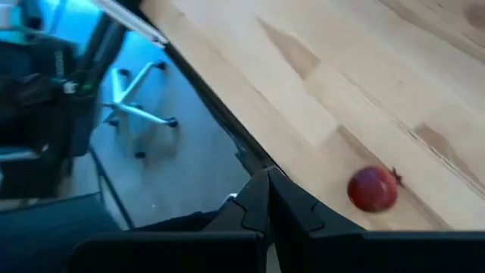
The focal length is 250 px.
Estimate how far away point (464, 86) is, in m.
0.232
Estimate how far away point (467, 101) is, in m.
0.231
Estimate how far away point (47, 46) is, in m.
1.250
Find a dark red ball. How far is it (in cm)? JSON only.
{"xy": [373, 189], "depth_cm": 23.5}
